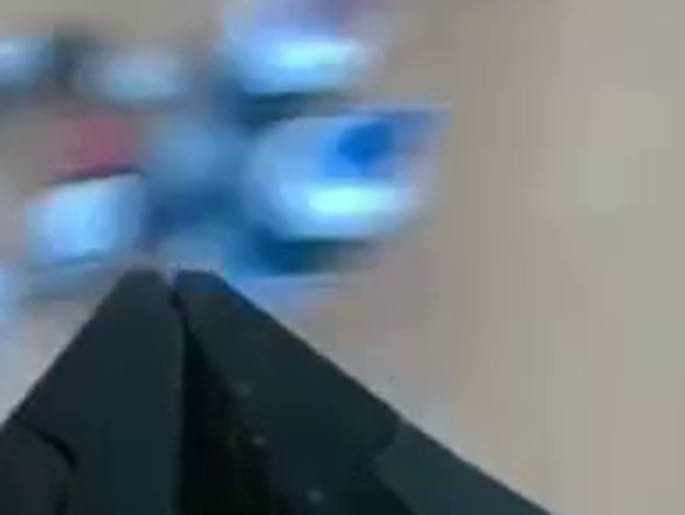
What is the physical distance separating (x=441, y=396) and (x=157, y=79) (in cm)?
13.4

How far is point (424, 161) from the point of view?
0.42 m

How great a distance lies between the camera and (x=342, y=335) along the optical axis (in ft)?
1.21

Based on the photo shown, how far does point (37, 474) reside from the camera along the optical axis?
0.220ft

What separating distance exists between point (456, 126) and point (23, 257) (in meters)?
0.17

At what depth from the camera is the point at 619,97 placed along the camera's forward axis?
0.48 m

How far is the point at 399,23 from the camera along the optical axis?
1.451 feet

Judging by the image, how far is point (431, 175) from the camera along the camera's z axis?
0.42 metres

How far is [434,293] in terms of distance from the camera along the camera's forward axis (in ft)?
1.29

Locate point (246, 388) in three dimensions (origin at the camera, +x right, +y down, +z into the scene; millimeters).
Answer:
(-7, 9, 84)

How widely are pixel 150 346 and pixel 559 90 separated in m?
0.39

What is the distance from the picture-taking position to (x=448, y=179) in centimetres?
41.9

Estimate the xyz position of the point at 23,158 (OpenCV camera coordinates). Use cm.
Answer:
(-9.7, -3.0, 34.2)

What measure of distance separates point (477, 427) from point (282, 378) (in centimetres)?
29.8

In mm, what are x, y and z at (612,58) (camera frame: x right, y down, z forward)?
(102, -79, 486)

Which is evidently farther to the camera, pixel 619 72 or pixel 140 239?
pixel 619 72

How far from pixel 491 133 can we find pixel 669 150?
0.08 m

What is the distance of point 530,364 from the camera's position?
0.40 meters
